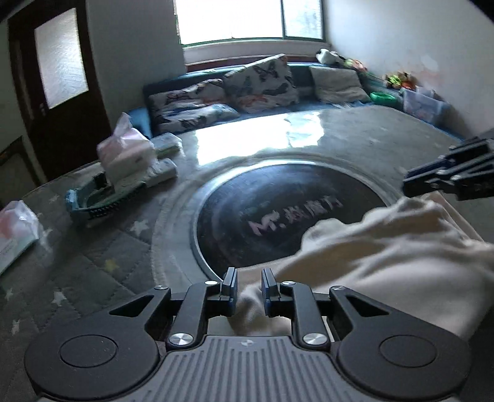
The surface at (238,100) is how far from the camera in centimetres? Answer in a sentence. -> That's 172.9 centimetres.
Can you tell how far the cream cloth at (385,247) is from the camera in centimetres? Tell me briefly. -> Depth: 17.3 centimetres.
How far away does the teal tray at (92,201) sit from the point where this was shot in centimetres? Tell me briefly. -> 28.1 centimetres.
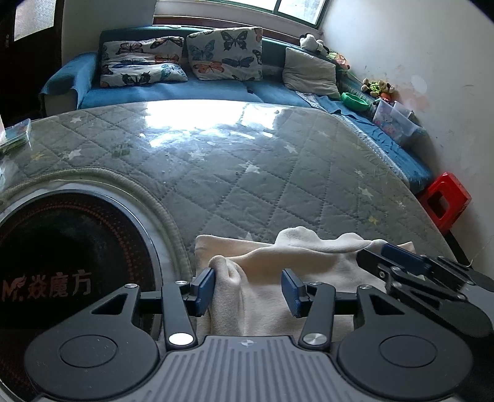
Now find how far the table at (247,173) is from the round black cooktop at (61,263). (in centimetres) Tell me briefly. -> Just about 23.7 centimetres.
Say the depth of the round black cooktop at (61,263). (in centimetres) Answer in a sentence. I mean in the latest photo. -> I'd say 15.5 centimetres.
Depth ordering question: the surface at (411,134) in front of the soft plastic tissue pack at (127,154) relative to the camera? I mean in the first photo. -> No
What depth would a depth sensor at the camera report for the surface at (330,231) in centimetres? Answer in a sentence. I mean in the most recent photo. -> It's about 25.8 centimetres away.
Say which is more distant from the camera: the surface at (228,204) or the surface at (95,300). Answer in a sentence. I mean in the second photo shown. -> The more distant is the surface at (228,204).
